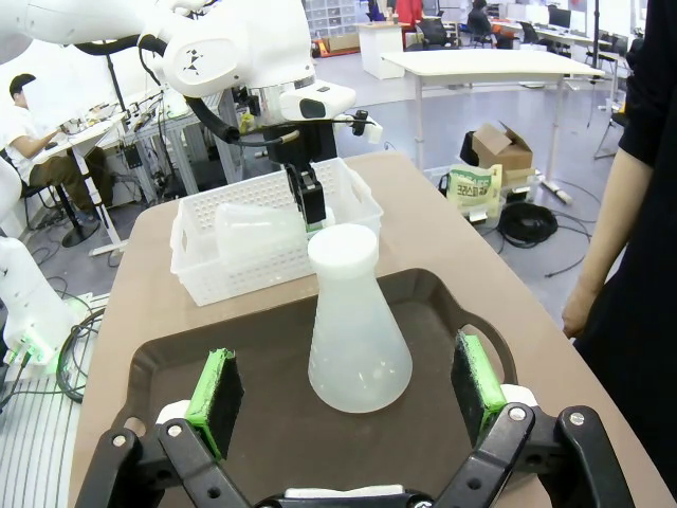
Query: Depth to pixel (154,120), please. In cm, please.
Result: 203.1 centimetres
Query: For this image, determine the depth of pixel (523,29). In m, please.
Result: 4.499 metres
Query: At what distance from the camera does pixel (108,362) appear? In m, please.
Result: 0.439 metres
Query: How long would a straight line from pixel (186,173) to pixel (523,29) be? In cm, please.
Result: 526.3 centimetres
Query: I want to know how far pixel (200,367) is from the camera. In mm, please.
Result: 419 millimetres
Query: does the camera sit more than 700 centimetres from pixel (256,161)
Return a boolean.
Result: false
